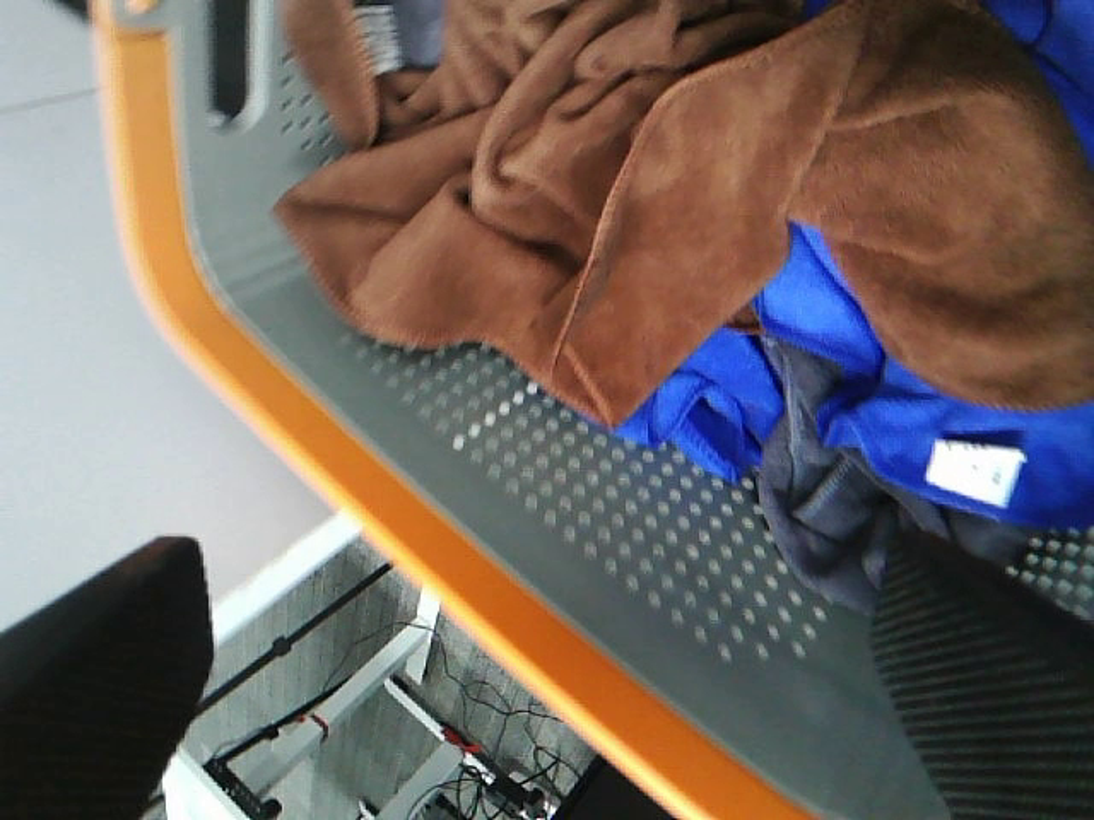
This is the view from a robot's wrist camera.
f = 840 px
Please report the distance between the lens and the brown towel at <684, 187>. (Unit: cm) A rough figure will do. about 29 centimetres
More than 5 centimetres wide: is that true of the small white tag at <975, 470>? nope
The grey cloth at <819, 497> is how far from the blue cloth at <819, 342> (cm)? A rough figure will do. about 7 centimetres
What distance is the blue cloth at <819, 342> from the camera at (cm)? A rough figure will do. about 33 centimetres
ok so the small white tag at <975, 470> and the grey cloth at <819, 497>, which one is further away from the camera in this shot the grey cloth
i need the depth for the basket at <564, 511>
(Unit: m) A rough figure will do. about 0.35 metres
